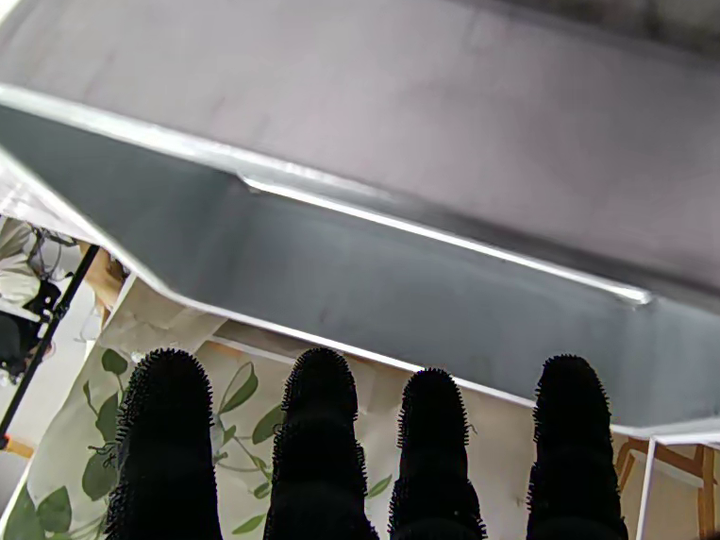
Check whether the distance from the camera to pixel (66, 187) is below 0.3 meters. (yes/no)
Yes.

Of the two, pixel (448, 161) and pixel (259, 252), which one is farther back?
It's pixel (259, 252).

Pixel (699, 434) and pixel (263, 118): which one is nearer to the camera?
Pixel (263, 118) is the nearer one.

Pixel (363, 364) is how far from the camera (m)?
Roughly 0.70 meters.

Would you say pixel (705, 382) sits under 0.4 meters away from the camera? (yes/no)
Yes.

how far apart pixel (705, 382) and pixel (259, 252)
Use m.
Around 0.20 meters, point to point.

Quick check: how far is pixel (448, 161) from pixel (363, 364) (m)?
~0.62 meters

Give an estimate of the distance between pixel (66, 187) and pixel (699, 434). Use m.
Around 0.23 meters.

